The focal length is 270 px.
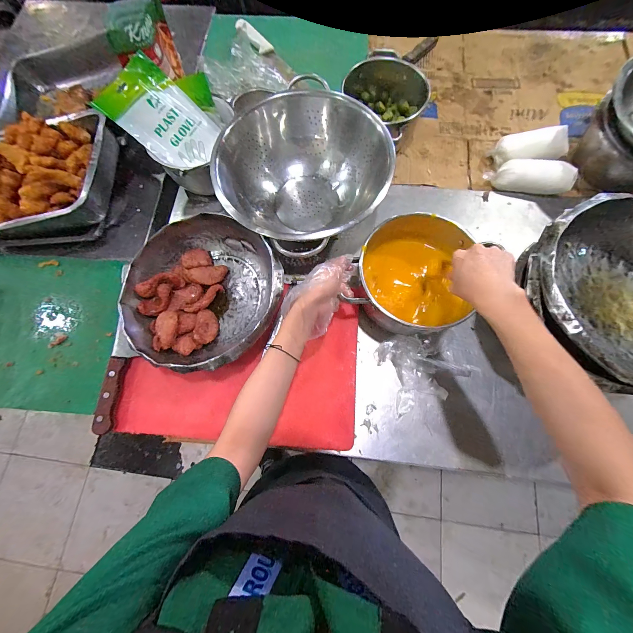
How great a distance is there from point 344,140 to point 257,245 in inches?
11.16

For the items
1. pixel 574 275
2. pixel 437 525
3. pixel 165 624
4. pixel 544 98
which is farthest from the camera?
pixel 437 525

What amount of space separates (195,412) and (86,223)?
0.419 m

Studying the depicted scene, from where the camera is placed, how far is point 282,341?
1.215 ft

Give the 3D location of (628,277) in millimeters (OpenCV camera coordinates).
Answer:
(519, -66, 449)

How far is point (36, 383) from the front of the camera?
487mm

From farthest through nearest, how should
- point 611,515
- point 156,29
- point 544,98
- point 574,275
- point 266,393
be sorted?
point 544,98 → point 156,29 → point 574,275 → point 266,393 → point 611,515

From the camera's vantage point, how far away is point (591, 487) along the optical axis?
0.809 ft

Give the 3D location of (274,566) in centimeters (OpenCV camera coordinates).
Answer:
(-2.9, 17.2, 18.6)

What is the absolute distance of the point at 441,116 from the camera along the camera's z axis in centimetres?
71.7

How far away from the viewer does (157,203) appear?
640 millimetres

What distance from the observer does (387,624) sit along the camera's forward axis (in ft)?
0.469

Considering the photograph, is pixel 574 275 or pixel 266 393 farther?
pixel 574 275

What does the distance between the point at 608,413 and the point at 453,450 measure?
0.894ft

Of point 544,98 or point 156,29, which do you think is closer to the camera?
point 156,29

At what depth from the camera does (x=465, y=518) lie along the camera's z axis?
1.181 meters

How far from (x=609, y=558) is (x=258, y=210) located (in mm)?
646

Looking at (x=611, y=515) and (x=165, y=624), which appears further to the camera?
(x=611, y=515)

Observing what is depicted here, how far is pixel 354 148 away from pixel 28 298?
716mm

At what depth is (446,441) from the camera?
1.581 ft

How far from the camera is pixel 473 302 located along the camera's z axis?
13.24 inches

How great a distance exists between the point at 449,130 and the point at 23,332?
3.445ft

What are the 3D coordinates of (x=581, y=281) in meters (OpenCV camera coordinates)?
(0.443, -0.059, 0.452)
